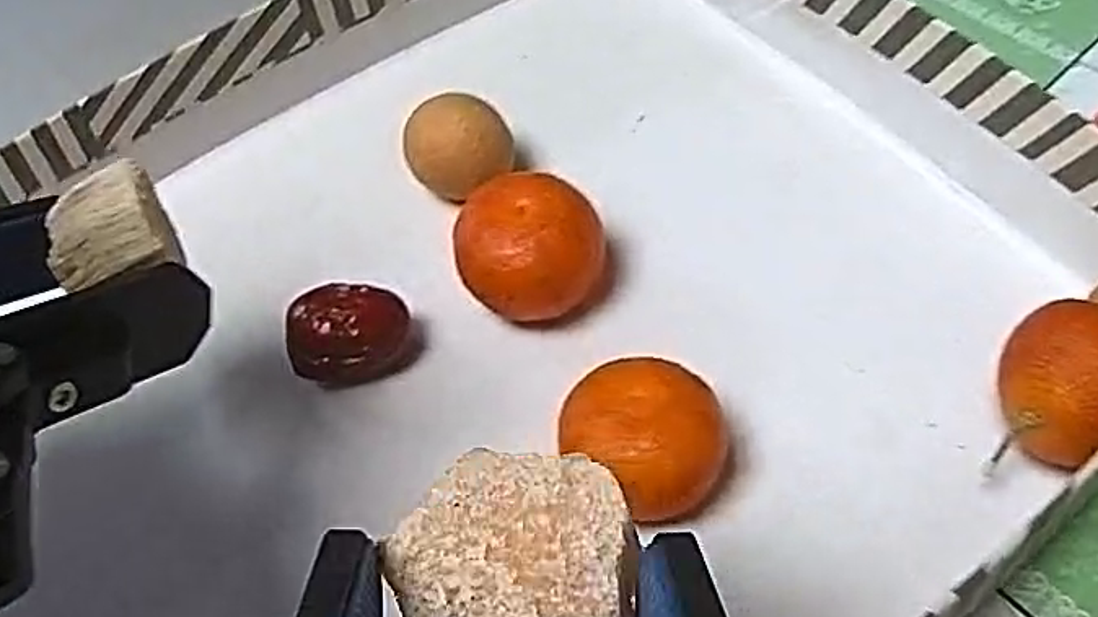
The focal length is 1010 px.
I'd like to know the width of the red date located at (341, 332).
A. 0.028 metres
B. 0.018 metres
A. 0.028 metres
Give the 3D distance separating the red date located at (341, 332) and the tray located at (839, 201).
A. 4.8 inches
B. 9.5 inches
A. 4.8 inches
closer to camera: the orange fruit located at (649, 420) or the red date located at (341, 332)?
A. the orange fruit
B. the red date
A. the orange fruit
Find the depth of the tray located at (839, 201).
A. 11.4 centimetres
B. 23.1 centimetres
B. 23.1 centimetres
